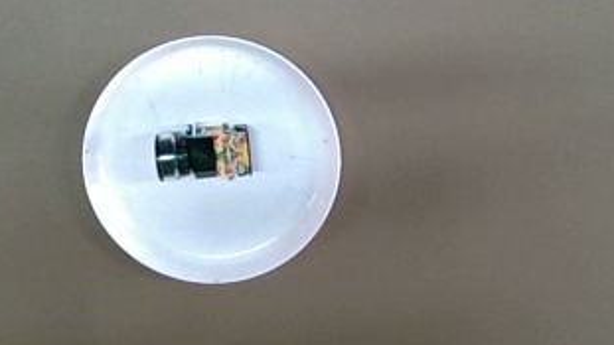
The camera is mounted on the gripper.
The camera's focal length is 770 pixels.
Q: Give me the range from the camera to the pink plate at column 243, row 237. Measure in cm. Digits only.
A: 58.4
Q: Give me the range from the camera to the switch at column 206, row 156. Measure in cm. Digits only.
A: 53.8
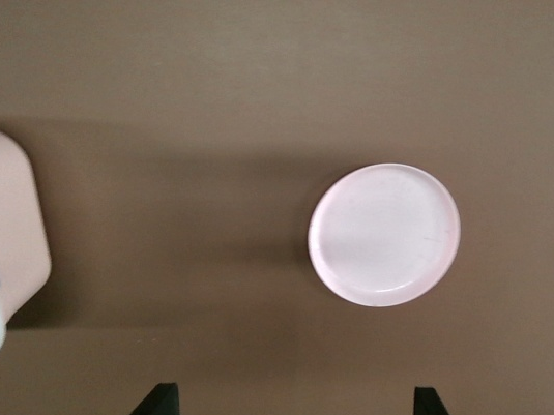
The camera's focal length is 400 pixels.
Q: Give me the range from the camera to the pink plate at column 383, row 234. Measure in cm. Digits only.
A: 50.9
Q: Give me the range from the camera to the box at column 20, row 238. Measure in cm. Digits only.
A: 40.9
